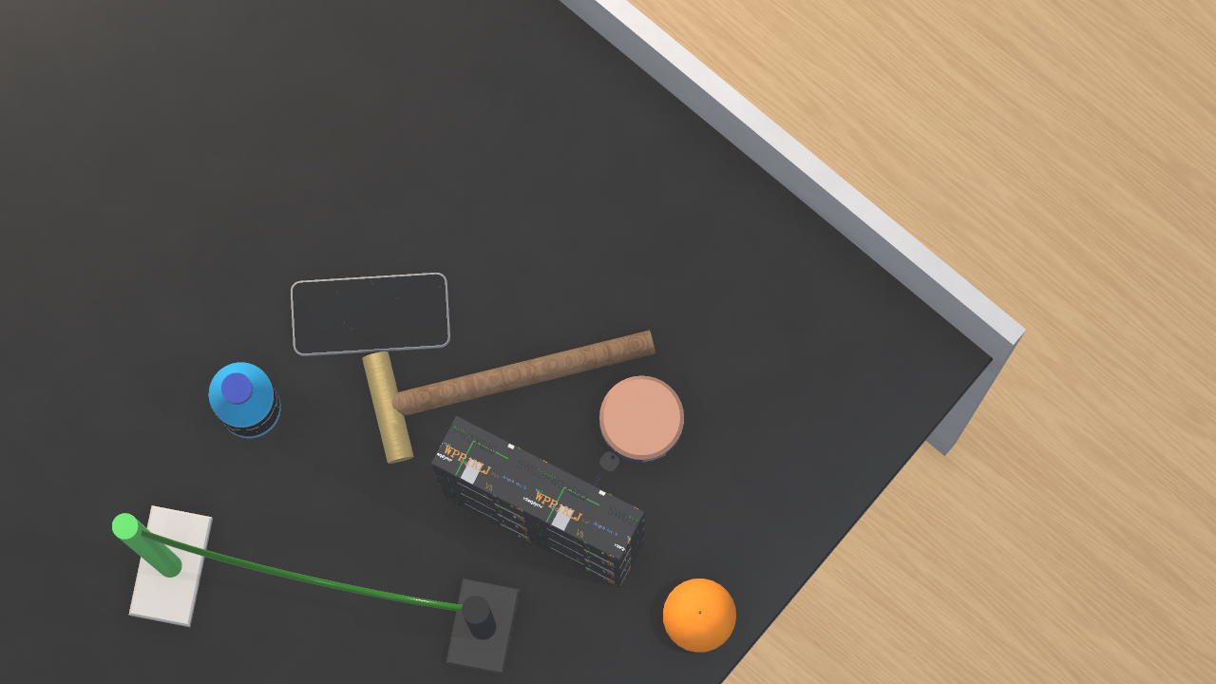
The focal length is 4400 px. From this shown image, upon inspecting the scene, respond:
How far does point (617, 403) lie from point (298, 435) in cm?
32.5

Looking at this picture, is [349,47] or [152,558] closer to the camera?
[152,558]

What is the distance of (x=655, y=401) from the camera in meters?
4.418

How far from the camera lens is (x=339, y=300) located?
175.63 inches

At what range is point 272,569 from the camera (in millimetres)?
4213

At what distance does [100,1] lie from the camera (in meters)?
4.514

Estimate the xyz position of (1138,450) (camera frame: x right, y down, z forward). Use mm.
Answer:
(633, 130, 5251)

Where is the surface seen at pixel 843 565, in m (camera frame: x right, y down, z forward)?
(0.280, 0.266, 5.234)

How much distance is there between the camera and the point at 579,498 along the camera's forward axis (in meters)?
4.134

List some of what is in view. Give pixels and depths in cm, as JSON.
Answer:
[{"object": "can", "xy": [641, 419], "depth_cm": 441.5}, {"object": "hammer", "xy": [483, 384], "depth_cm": 443.1}]

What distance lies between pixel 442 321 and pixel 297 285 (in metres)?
0.151

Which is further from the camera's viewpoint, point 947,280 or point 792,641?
point 792,641

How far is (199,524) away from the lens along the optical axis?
4.423 m

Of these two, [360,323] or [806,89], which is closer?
[360,323]

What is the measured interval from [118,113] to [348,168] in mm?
242

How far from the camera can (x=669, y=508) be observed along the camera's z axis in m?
4.438

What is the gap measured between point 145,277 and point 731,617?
69.0 cm

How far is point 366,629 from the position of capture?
4.422 metres
